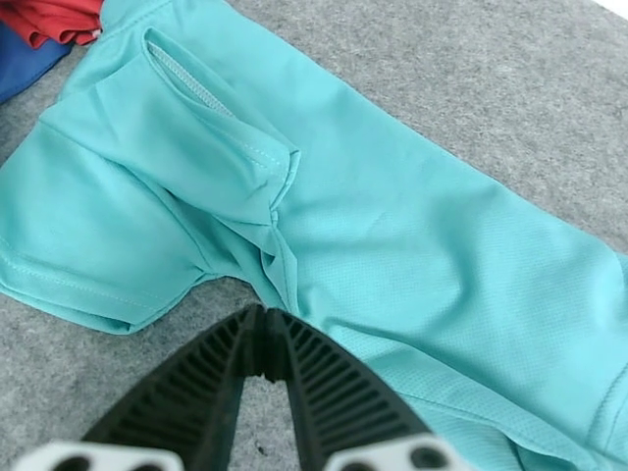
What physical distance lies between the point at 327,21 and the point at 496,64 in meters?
0.121

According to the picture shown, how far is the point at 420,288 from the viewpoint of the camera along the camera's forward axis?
0.728 ft

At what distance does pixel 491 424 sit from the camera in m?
0.197

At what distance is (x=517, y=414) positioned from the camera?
0.200m

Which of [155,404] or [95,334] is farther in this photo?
[95,334]

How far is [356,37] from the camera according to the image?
0.312 metres

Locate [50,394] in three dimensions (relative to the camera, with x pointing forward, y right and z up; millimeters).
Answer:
(206, -118, -75)

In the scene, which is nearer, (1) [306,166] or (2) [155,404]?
(2) [155,404]

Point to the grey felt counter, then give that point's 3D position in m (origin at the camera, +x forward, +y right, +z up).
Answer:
[471, 68], at (0.303, 0.111, 0.111)

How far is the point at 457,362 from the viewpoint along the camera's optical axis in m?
0.210

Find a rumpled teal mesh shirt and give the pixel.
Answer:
(412, 244)

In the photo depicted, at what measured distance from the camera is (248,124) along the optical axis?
23.8cm

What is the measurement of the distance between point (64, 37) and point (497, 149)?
10.70 inches

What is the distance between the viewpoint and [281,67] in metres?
0.270

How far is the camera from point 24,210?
0.737 ft

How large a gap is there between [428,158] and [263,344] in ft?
0.564

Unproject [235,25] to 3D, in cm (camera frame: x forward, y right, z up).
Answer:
(26.8, -4.3, 12.4)

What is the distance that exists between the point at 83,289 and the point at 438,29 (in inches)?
11.17

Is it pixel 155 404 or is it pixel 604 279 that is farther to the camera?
pixel 604 279
